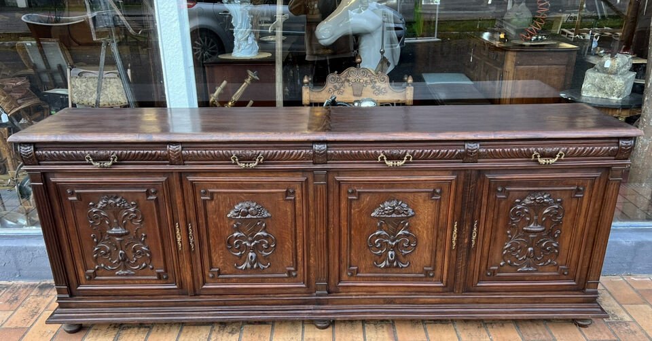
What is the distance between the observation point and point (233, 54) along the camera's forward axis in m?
2.99

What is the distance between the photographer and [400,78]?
311 centimetres

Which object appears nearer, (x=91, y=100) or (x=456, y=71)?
(x=91, y=100)

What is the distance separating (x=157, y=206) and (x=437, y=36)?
2441 mm

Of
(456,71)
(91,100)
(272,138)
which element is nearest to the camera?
(272,138)

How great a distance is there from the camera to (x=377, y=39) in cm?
315

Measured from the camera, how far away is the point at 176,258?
1.92m

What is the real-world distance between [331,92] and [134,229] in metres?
1.28

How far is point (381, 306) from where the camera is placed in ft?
6.56

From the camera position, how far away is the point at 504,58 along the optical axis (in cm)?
321

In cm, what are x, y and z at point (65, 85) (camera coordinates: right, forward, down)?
(-160, 274, -52)

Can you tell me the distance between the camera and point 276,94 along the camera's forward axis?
3025 millimetres

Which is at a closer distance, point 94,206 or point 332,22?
point 94,206

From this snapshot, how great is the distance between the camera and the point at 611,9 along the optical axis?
311cm

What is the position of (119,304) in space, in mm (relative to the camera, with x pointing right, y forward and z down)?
(-927, 1998, 601)

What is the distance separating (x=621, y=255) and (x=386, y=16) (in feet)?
6.88

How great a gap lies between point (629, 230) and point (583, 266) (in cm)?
76

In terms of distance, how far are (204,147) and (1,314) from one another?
1422 mm

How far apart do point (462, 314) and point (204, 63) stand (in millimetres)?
2097

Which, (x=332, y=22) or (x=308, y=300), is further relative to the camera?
(x=332, y=22)

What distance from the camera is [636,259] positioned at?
239cm

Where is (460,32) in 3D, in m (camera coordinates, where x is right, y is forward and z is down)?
(1.02, 3.38, -1.04)

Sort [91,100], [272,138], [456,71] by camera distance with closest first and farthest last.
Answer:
[272,138] < [91,100] < [456,71]
